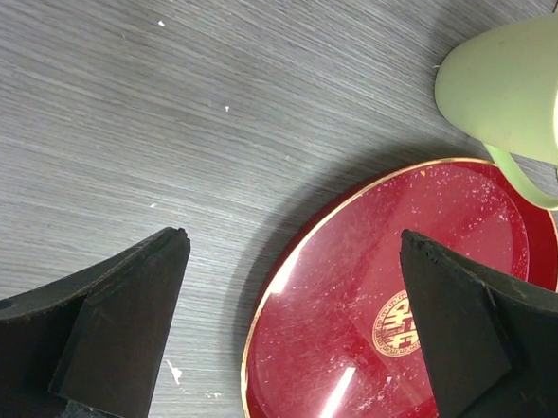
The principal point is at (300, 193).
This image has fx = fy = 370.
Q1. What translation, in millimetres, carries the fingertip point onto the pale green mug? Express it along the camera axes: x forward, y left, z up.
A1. [41, -116, 73]

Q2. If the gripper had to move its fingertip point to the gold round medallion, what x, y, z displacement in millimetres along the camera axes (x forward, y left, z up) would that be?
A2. [171, -86, -103]

